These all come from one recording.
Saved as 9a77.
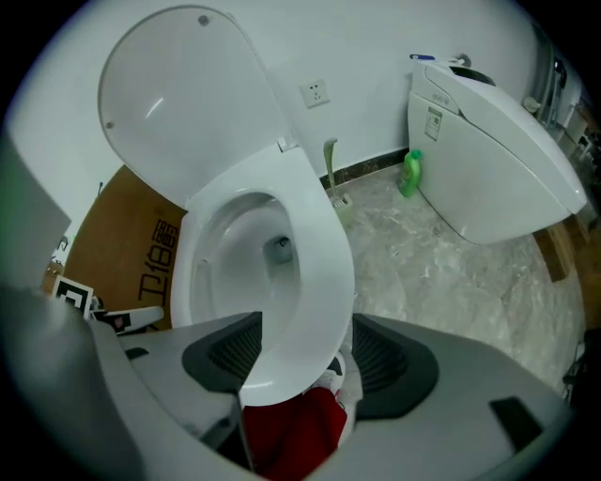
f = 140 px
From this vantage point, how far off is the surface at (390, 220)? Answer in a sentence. The camera is 55.9 cm from the surface at (390, 220).
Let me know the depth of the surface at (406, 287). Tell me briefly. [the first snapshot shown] Looks like 44.1 cm.
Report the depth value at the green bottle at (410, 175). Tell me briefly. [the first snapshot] 46.2 cm, roughly.
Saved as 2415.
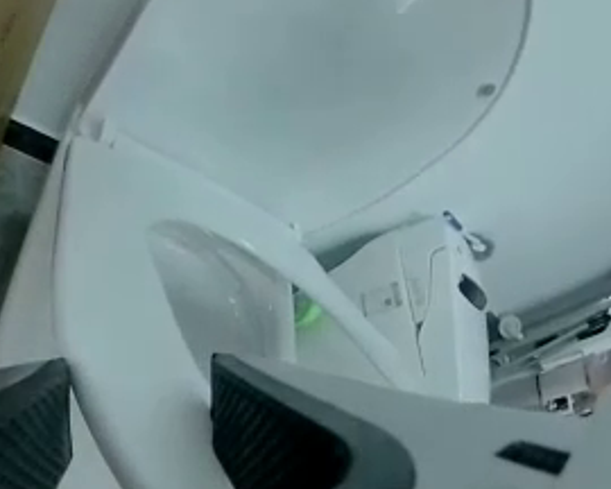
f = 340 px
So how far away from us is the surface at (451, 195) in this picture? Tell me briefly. Estimated at 97.8 cm.
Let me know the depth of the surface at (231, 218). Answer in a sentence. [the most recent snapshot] The camera is 39.7 cm from the surface at (231, 218).
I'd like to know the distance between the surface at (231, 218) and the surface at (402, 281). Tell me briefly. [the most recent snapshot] Roughly 61.0 cm in a straight line.
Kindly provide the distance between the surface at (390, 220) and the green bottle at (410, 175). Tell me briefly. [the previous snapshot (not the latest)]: Approximately 20.9 cm.
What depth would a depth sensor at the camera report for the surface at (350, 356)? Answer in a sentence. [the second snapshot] The depth is 92.5 cm.
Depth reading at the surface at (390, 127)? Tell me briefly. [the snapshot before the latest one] 47.6 cm, roughly.
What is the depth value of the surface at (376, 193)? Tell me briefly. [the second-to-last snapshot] Approximately 63.1 cm.
